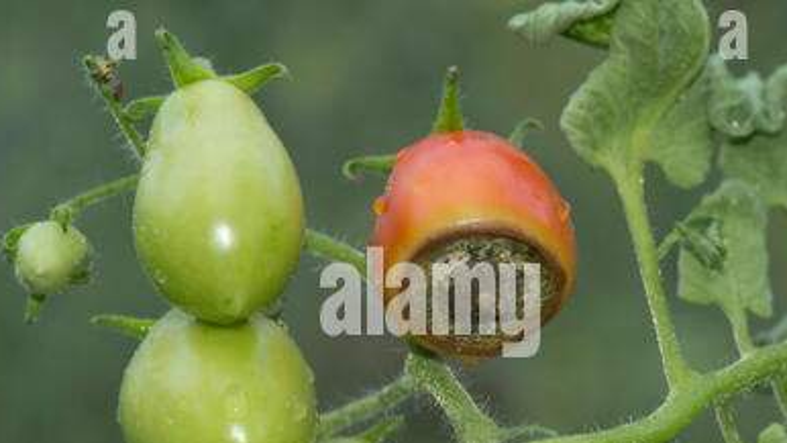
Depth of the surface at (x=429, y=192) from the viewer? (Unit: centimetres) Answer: 48.6 centimeters
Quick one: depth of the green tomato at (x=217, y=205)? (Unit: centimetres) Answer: 46.8 centimeters
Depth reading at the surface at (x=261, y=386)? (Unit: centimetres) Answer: 47.8 centimeters
